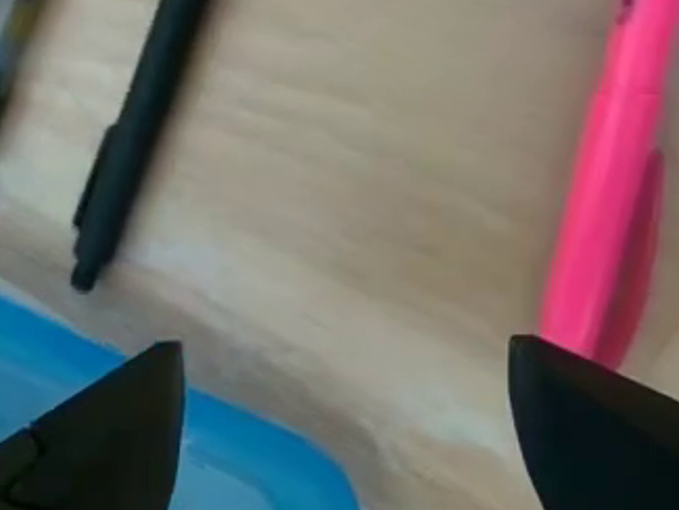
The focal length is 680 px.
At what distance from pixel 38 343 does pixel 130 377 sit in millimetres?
92

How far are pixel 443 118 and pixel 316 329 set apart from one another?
5.6cm

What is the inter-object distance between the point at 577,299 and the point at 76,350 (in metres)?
0.118

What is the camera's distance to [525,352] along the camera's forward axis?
104 mm

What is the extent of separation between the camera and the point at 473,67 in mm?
136

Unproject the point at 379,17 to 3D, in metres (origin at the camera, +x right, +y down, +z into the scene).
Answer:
(0.008, -0.048, 0.138)

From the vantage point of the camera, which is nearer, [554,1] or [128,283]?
[554,1]

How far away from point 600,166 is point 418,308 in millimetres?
47

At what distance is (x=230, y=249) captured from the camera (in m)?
0.160

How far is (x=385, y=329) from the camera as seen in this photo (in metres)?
0.154

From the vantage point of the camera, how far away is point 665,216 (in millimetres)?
132

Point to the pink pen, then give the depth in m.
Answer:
(623,130), 0.123 m

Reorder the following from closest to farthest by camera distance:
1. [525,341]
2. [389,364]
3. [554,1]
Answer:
[525,341], [554,1], [389,364]

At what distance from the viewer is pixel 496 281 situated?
0.144 m

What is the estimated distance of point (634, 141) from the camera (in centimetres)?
12.3

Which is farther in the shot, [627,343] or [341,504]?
[341,504]

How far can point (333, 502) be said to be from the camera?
6.20 inches

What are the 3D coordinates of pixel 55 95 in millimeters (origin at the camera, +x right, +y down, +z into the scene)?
(-72, -40, 164)
